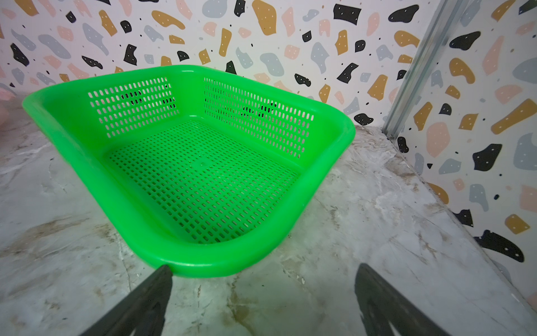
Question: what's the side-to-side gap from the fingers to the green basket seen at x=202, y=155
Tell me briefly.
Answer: 10.1 centimetres to the left, more or less.

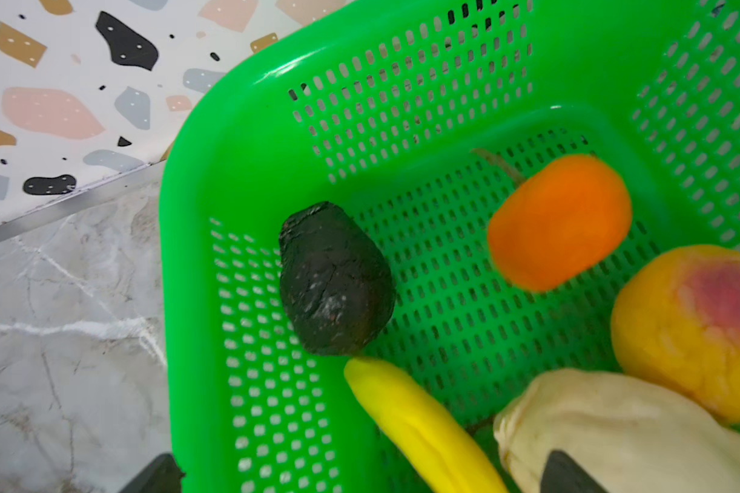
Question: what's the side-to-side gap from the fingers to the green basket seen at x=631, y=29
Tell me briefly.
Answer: 13.2 centimetres to the right, more or less.

